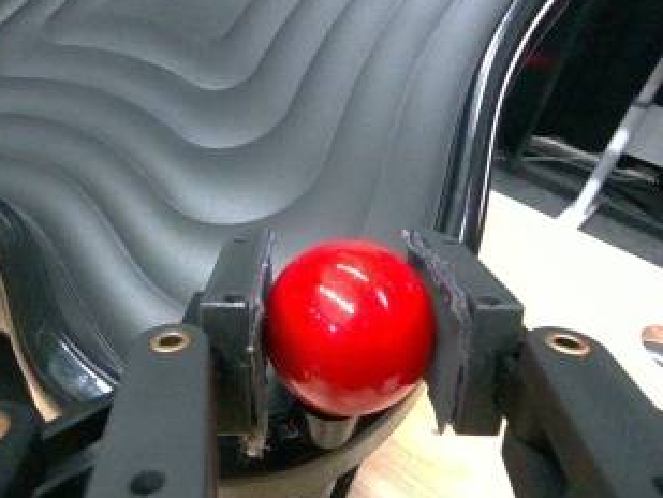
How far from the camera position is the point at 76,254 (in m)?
0.14

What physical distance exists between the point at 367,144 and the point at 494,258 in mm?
224

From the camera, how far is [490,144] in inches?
5.54

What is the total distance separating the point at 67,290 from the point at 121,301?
0.02 metres

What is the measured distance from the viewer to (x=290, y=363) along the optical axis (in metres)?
0.08

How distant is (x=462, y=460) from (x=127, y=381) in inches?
7.89

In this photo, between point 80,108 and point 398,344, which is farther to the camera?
point 80,108

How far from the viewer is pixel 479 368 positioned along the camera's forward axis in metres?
0.08

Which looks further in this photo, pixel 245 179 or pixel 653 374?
pixel 653 374

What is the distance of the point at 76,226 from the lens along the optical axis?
0.14 metres

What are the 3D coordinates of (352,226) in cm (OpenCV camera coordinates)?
(0.6, -0.7, 13.9)

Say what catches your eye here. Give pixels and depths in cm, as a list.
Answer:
- red knob (348,325): 7.9 cm

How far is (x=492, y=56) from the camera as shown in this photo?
0.15 metres

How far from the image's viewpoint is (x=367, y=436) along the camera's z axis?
3.80 inches

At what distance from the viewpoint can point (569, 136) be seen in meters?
1.88

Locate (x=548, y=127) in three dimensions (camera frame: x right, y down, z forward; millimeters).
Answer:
(852, -480, 1912)

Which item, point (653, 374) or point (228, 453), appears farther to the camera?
point (653, 374)
